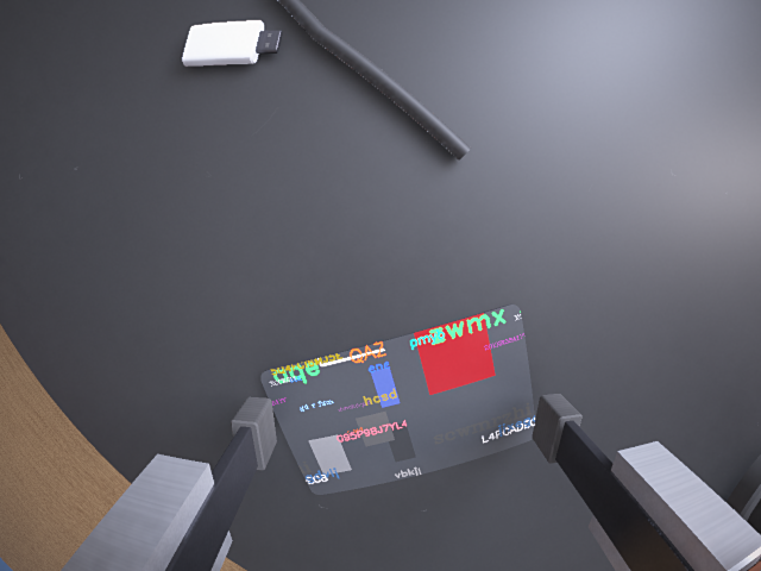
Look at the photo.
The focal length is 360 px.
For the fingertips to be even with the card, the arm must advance 0.7 cm.
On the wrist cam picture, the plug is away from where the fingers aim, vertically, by 11.9 cm up.
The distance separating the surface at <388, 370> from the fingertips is 1.9 cm.
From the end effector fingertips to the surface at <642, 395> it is 10.0 cm.
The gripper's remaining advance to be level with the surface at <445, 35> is 0.8 cm.
